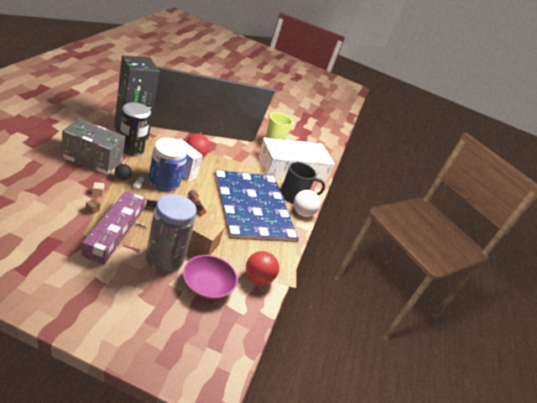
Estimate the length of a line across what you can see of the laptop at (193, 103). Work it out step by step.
Actual span ≈ 30.6 cm
Edges: (155, 96), (264, 116)
Apparent span = √((264 - 155)² + (116 - 96)²) = 111 px
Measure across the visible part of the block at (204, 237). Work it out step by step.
Actual span ≈ 7.3 cm
Edges: (197, 252), (213, 221)
Apparent span = √((213 - 197)² + (252 - 221)²) = 35 px
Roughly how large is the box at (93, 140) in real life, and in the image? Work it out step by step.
Actual span ≈ 10.1 cm
Edges: (84, 165), (99, 126)
Apparent span = √((99 - 84)² + (165 - 126)²) = 42 px
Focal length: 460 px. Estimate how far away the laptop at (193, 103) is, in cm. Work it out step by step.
Depth = focal length × actual span / apparent span = 460 × 30.6 / 111 = 126.8 cm
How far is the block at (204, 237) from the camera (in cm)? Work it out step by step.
Depth = focal length × actual span / apparent span = 460 × 7.3 / 35 = 95.9 cm
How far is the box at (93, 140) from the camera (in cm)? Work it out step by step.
Depth = focal length × actual span / apparent span = 460 × 10.1 / 42 = 110.6 cm
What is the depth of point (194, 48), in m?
1.846
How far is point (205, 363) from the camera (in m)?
0.784
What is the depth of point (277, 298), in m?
0.946
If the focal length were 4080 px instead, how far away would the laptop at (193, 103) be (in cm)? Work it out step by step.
Depth = focal length × actual span / apparent span = 4080 × 30.6 / 111 = 1124.8 cm
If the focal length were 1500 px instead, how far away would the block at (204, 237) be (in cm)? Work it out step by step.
Depth = focal length × actual span / apparent span = 1500 × 7.3 / 35 = 312.9 cm
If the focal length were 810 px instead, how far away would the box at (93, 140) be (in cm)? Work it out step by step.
Depth = focal length × actual span / apparent span = 810 × 10.1 / 42 = 194.8 cm
